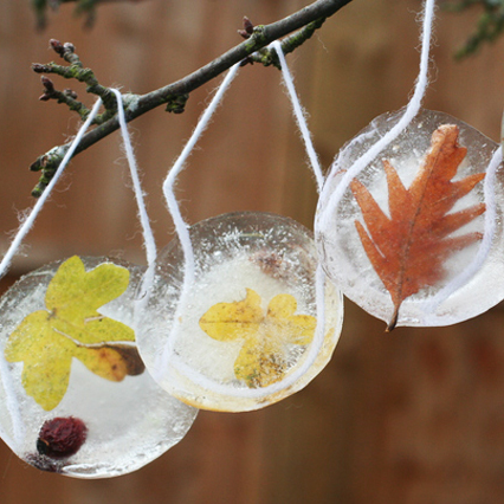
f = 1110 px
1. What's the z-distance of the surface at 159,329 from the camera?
18.4 inches
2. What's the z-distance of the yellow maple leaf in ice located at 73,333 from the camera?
19.4 inches
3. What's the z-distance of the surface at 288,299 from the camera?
18.5 inches
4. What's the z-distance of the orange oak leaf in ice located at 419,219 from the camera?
17.4 inches
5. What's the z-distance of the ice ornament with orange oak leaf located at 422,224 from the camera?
17.4 inches
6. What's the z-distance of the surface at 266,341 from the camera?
18.5 inches
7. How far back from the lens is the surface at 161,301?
18.5 inches
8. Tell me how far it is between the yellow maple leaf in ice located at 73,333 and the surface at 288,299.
3.9 inches
